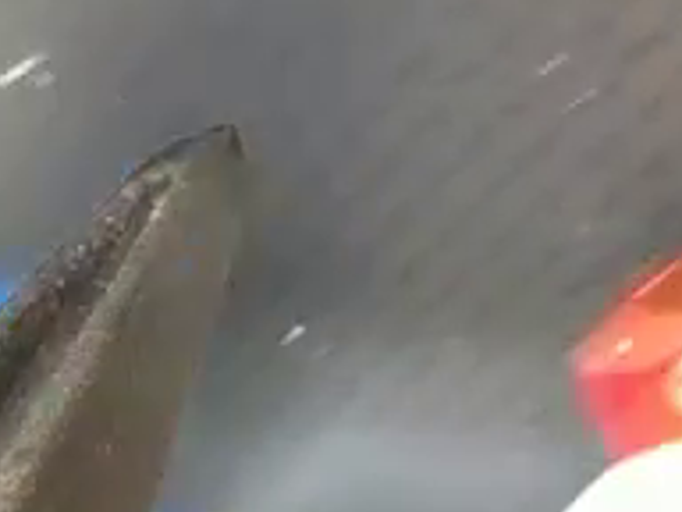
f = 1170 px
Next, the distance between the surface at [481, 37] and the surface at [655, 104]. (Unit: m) About 0.07 m.
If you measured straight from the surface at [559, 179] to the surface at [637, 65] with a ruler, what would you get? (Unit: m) About 0.06 m.
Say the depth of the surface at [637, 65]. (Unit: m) About 0.39 m.
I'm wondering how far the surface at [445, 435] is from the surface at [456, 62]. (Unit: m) About 0.17 m.
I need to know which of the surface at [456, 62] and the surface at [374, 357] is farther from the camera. The surface at [374, 357].
